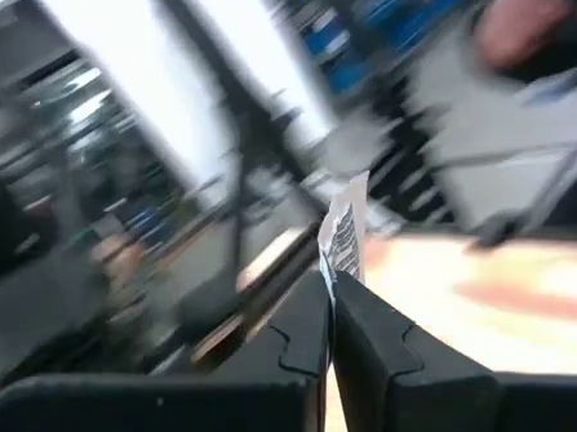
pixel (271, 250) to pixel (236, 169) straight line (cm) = 19.8
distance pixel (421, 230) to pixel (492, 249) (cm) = 11.6
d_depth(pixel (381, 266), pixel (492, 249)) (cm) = 9.7
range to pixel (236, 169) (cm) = 57.8
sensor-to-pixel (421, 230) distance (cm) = 52.7
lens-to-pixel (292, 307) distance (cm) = 8.2
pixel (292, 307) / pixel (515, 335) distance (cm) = 30.8
